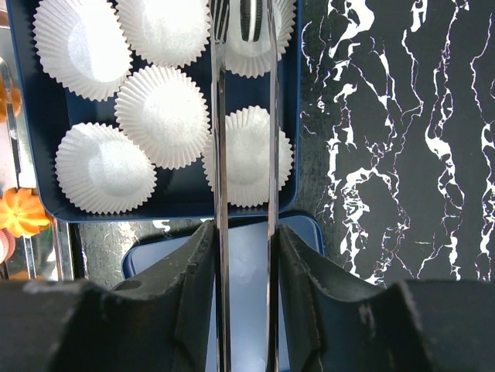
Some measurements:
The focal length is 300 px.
How far does the hand have to reach forward to get level with the tray at (182, 195)?
A) 22 millimeters
B) 11 millimeters
C) 44 millimeters
D) 88 millimeters
D

What's the horizontal offset of the tray at (182, 195) from the tool tip in this view?
A) left 58 millimeters
B) right 58 millimeters
A

